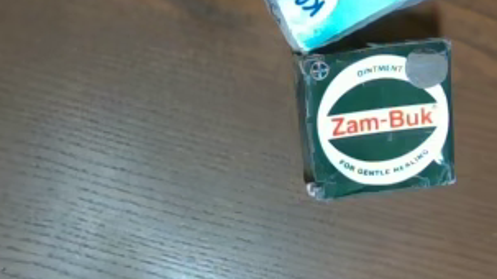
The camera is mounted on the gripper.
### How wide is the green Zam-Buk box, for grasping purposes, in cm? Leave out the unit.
6.3

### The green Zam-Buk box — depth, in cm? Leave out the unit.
22.3

